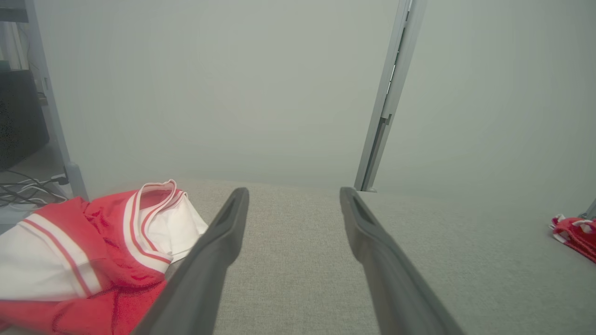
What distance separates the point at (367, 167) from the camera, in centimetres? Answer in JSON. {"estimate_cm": 77.8}
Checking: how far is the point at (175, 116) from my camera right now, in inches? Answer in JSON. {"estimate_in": 25.8}
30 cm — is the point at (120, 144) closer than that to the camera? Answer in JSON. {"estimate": false}
